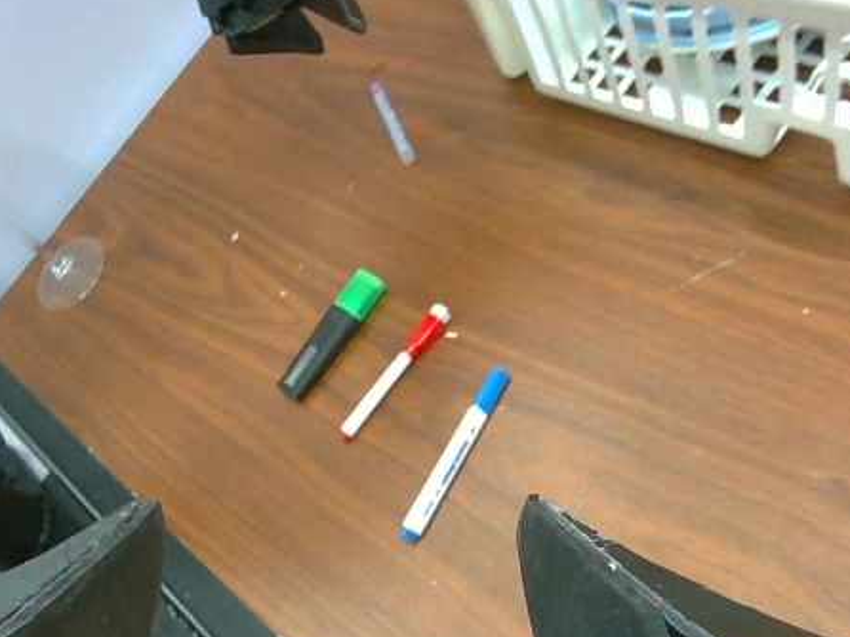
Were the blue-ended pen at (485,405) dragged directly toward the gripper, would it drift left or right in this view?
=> left
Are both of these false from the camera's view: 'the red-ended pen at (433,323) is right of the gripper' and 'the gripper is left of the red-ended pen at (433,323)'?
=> no
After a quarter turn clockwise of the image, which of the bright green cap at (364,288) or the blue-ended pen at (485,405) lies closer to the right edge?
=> the bright green cap
